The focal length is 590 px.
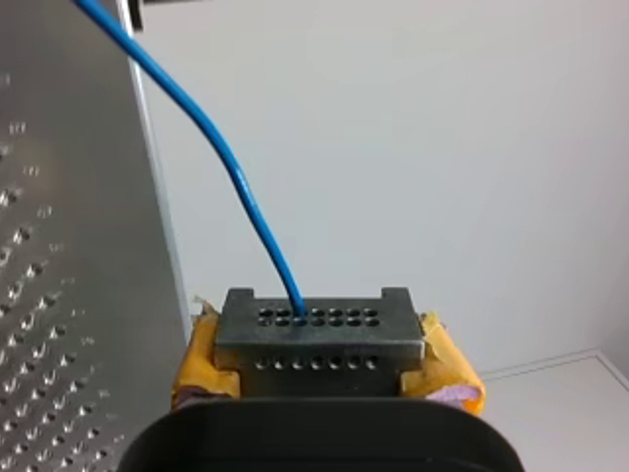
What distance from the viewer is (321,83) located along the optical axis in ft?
3.207

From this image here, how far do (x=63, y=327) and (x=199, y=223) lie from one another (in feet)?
2.464

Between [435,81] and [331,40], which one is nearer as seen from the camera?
[331,40]

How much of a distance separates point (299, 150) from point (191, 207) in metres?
0.212

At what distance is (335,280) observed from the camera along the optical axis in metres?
1.214

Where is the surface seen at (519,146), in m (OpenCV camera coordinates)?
(0.399, -0.173, 1.162)

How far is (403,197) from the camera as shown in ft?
3.769

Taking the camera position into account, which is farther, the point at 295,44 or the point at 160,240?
the point at 295,44

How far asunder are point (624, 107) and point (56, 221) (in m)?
1.195

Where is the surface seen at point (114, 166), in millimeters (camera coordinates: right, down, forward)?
(-89, -31, 263)

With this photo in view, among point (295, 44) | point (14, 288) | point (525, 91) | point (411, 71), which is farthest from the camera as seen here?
point (525, 91)

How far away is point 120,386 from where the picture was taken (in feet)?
1.087

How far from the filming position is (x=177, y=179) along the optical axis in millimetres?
986

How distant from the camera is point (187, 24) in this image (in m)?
0.875

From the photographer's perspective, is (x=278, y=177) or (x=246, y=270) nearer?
(x=278, y=177)

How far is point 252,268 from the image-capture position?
1.134m

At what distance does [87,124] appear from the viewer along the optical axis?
0.822ft

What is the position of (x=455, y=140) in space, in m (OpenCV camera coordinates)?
(0.261, -0.177, 1.111)

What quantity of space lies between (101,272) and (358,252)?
0.923m

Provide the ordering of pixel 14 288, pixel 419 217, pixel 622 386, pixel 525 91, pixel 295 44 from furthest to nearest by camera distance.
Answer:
pixel 622 386
pixel 419 217
pixel 525 91
pixel 295 44
pixel 14 288

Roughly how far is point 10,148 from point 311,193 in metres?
0.847

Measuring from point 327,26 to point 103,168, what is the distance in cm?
74.1

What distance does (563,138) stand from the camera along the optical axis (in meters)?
1.181
